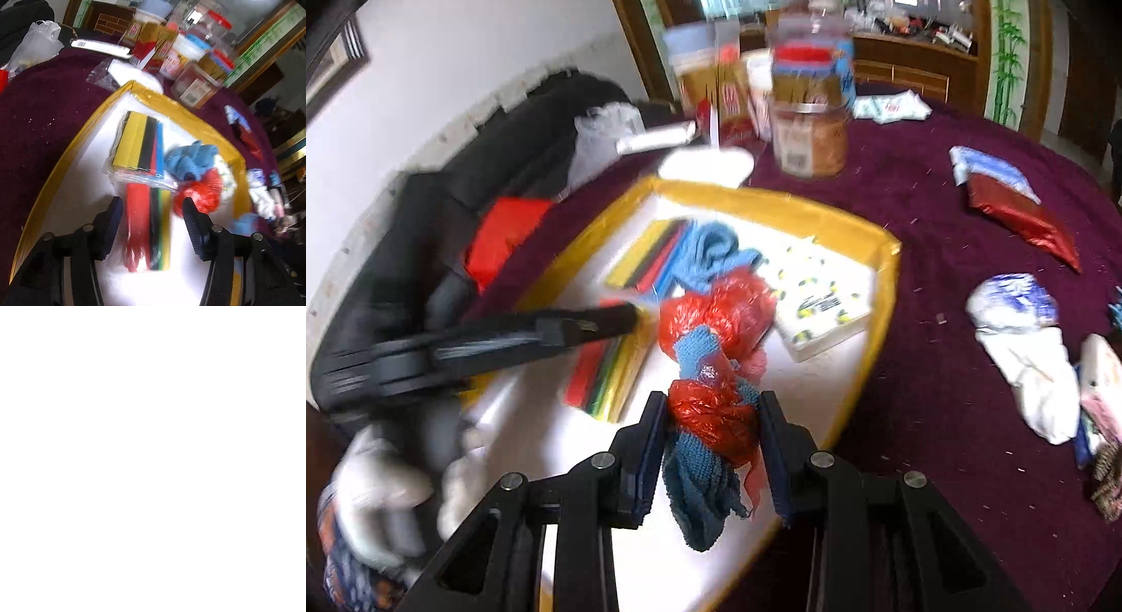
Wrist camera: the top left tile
### Need depth of the spot at pixel (217,217) from the camera. Give it in cm. Format: JSON
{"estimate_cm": 17.4}

### Need depth of the blue cloth @ (189,157) from the camera. Give it in cm. Format: JSON
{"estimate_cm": 14.8}

### Depth reading at the spot at pixel (255,78), in cm? Format: JSON
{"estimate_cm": 90.7}

### Say which is nearer to the lens: the spot at pixel (44,247) or the red plastic bag @ (204,190). Format: JSON
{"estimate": "spot at pixel (44,247)"}

### Can you estimate how far the red plastic bag @ (204,190) is from the spot at pixel (233,76), in cm? Format: JSON
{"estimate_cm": 140.7}

